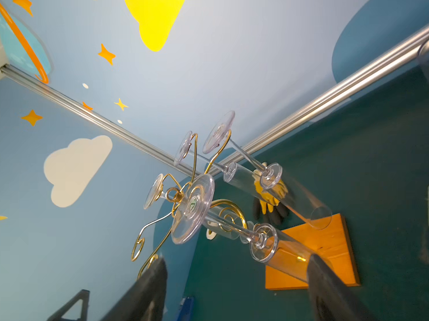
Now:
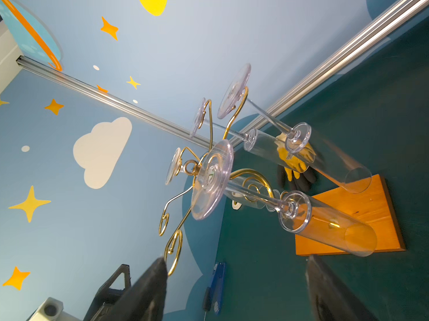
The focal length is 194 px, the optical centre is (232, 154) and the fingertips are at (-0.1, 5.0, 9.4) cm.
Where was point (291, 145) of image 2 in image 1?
[265, 182]
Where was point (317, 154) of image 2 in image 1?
[288, 192]
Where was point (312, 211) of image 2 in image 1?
[279, 243]
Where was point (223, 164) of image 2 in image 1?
[205, 195]
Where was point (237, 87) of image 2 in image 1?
[222, 128]
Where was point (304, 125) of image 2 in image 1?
[277, 165]
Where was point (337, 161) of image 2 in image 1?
[305, 199]
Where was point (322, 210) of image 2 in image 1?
[291, 244]
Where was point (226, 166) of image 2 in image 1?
[207, 197]
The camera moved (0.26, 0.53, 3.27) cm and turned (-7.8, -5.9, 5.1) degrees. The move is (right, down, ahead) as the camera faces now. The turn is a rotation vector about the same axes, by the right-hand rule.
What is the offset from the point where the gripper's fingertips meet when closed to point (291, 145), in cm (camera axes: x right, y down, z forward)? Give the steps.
Match in image 1: (265, 182)
Lens distortion: small
With the camera's turn undone = (265, 182) rotated by (7.8, 5.9, -5.1) degrees = (287, 152)
Disparity in y = 152 − 145 = 7 px, too small to triangulate
Depth ≈ 27.2 cm
Right of the camera = (x − centre x) × depth ÷ focal length = (291 − 232) × 27.2 ÷ 194 = 8.3 cm
Down from the camera = (y − centre y) × depth ÷ focal length = (145 − 154) × 27.2 ÷ 194 = -1.3 cm
From the fingertips = (right, down, depth) − fingertips = (8.3, -1.3, 27.2) − (-0.1, 5.0, 9.4) = (8.4, -6.3, 17.8) cm
Between the fingers? no
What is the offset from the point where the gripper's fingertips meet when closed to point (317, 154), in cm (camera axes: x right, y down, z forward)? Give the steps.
Match in image 1: (288, 192)
Lens distortion: small
With the camera's turn undone = (288, 192) rotated by (7.8, 5.9, -5.1) degrees = (311, 160)
Disparity in x = 311 − 317 = -6 px, too small to triangulate
Depth ≈ 27.3 cm
Right of the camera = (x − centre x) × depth ÷ focal length = (317 − 232) × 27.3 ÷ 194 = 12.0 cm
Down from the camera = (y − centre y) × depth ÷ focal length = (154 − 154) × 27.3 ÷ 194 = 0.0 cm
From the fingertips = (right, down, depth) − fingertips = (12.0, 0.0, 27.3) − (-0.1, 5.0, 9.4) = (12.1, -5.0, 17.9) cm
Between the fingers? no
